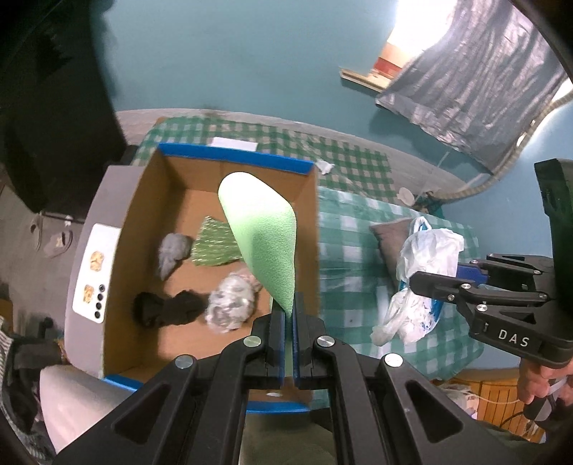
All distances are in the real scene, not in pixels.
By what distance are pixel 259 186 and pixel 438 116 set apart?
0.981m

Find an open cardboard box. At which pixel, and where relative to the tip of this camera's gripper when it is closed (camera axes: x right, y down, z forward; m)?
[143, 200], offset (-0.186, -0.088, 0.109)

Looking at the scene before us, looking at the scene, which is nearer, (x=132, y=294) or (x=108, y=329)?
(x=108, y=329)

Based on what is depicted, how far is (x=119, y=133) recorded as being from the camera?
0.806 metres

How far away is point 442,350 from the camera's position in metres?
0.348

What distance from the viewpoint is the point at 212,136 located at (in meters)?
0.822

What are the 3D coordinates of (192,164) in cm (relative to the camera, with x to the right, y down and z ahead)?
(-13.8, -11.3, 28.9)

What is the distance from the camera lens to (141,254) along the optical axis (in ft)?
0.830

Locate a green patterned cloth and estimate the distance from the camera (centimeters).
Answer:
(214,246), 31.0 centimeters

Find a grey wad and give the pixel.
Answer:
[172, 250]

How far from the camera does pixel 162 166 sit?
0.278 metres

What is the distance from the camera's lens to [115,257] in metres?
0.185

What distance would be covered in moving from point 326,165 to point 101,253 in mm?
841

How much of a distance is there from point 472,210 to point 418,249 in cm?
142.8

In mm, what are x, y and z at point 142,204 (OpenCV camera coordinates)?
(-186, -48, 239)

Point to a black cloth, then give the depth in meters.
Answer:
(168, 307), 0.243 meters

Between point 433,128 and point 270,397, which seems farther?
point 433,128

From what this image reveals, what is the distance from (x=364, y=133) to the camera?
2.959 ft

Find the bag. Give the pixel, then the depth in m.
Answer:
[425, 258], 0.139 m

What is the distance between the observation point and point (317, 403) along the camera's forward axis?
27.1 cm

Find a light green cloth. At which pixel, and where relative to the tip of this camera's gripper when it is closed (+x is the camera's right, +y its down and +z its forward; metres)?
[263, 233], offset (-0.011, -0.039, -0.020)

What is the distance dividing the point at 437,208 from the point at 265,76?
142.0 cm

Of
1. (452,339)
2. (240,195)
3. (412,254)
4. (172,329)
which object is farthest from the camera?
(452,339)
